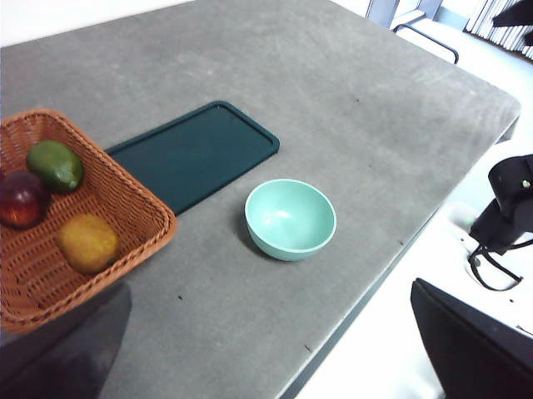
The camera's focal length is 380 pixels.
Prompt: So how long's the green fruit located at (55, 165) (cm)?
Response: 7.7

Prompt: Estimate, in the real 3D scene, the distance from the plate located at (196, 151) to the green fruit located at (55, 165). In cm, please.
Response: 20.4

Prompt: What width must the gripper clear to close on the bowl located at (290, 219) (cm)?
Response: 11.6

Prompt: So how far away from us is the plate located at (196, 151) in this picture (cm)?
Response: 60.8

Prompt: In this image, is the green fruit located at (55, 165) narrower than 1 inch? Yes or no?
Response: no

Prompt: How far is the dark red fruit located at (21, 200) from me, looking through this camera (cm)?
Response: 42.8

